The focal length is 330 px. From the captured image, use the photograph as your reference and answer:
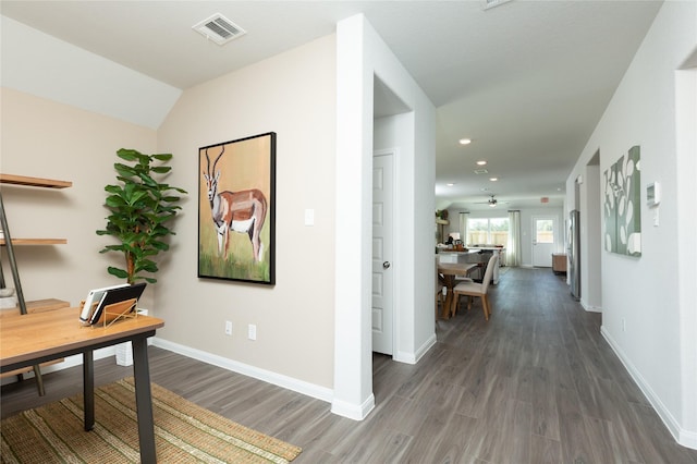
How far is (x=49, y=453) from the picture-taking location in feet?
5.76

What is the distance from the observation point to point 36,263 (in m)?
2.86

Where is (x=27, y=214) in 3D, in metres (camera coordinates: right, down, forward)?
(-2.73, -0.15, 2.81)

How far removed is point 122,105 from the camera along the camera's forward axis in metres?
3.28

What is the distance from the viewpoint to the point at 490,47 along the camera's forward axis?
2584 millimetres

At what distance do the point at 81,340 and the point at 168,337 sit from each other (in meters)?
2.37

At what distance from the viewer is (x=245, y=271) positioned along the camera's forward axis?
2826 mm

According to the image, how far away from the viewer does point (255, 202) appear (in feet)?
9.09

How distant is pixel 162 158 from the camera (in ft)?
10.8

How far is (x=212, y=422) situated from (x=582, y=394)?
2.62 meters

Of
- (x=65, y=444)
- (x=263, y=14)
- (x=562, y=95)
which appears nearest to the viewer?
(x=65, y=444)

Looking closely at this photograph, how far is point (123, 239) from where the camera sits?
307 cm

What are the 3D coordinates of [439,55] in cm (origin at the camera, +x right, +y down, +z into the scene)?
(74, -145, 270)

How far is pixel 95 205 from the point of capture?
10.6ft

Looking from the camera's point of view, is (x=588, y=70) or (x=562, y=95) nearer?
(x=588, y=70)

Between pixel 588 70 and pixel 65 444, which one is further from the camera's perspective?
pixel 588 70

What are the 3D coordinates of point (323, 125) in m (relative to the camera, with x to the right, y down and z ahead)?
(-0.18, -0.79, 2.46)

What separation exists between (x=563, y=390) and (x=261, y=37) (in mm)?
3546

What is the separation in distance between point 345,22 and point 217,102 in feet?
5.05

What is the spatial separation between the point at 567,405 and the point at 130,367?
357 cm

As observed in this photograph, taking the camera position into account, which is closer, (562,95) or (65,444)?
(65,444)

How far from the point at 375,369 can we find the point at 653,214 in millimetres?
2392

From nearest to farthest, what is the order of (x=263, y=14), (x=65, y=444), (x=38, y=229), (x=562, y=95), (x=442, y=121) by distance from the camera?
(x=65, y=444), (x=263, y=14), (x=38, y=229), (x=562, y=95), (x=442, y=121)
